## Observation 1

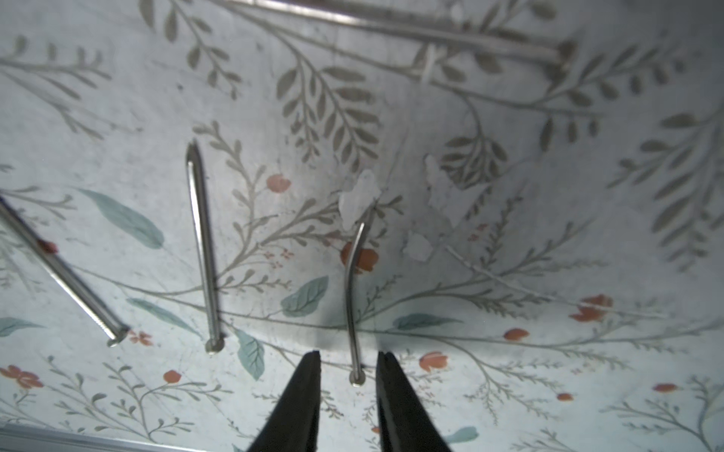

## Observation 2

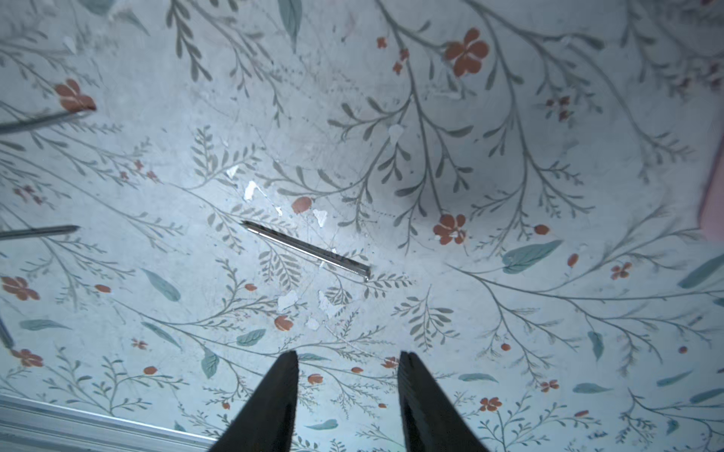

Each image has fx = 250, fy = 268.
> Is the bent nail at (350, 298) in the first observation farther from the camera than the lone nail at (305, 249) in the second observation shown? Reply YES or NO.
NO
